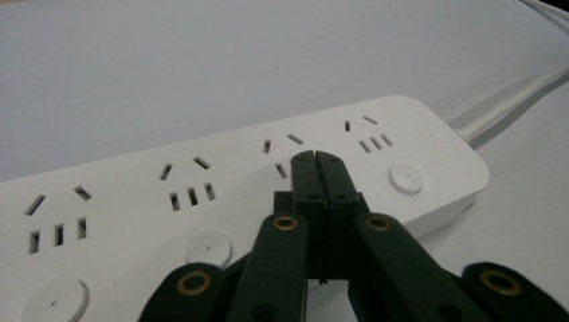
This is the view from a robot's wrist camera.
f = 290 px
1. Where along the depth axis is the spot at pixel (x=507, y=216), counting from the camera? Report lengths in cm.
around 15.6 centimeters
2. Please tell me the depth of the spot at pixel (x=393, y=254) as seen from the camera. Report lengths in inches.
around 2.4 inches
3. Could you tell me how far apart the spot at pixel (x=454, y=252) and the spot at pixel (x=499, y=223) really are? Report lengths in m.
around 0.037 meters
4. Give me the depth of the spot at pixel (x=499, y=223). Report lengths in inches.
around 6.0 inches
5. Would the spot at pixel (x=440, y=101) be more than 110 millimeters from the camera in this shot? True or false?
true
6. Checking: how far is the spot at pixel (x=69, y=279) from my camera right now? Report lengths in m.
around 0.083 meters
